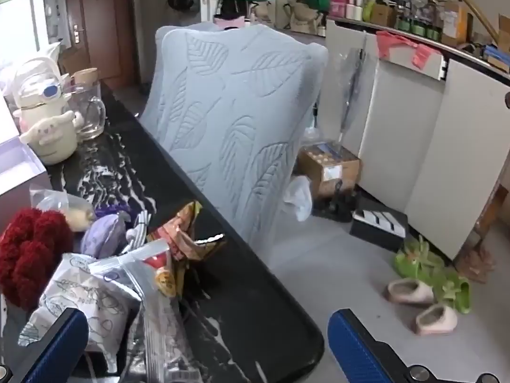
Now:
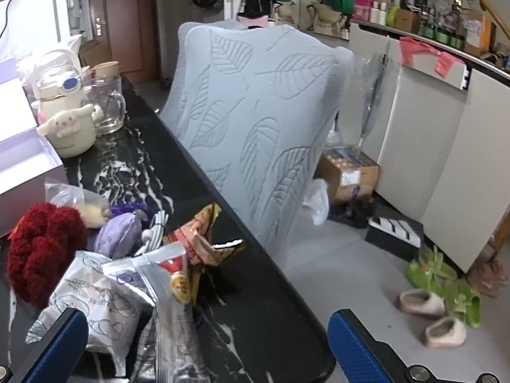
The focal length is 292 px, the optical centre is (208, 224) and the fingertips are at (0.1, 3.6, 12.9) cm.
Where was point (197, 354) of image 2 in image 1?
[186, 347]
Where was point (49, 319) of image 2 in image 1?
[41, 320]
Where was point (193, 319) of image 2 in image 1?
[180, 313]
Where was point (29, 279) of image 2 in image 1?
[18, 283]
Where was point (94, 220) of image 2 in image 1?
[79, 224]
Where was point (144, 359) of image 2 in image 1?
[134, 353]
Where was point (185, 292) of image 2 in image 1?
[170, 287]
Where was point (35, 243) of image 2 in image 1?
[23, 248]
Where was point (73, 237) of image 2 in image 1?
[59, 240]
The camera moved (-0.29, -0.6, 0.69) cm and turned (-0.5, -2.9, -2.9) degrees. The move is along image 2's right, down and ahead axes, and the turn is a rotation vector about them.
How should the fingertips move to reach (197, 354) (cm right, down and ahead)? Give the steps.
In image 1: (186, 347)
Lens distortion: too large to triangulate
Estimated depth ≈ 19.2 cm
Right of the camera ≈ -0.7 cm
Down from the camera ≈ 9.2 cm
Offset = (right, down, depth) - fingertips = (-0.7, 9.2, 19.2) - (0.1, 3.6, 12.9) = (-0.8, 5.6, 6.3) cm
Would closing now pinch that exact spot? no
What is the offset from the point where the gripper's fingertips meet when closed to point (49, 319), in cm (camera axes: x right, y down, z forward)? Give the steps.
In image 1: (41, 320)
Lens distortion: large, but it mostly cancels out here
With the camera's turn undone = (41, 320) rotated by (0.5, 2.9, 2.9) degrees = (56, 307)
Shift in y = 307 - 319 = -12 px
Pixels from centre = 307 - 224 = 83 px
Depth = (focal length × move down - pixels from centre × move ahead) / shift = (292 × (-0.6) - 83 × 0.69) / (-12) = (-175.2 - 57.27) / (-12) = -232.47 / (-12) = 19.4 cm
Right of the camera ≈ -12.3 cm
Down from the camera ≈ 7.4 cm
Offset = (right, down, depth) - fingertips = (-12.3, 7.4, 19.4) - (0.1, 3.6, 12.9) = (-12.4, 3.8, 6.5) cm
Would closing now pinch that exact spot? no
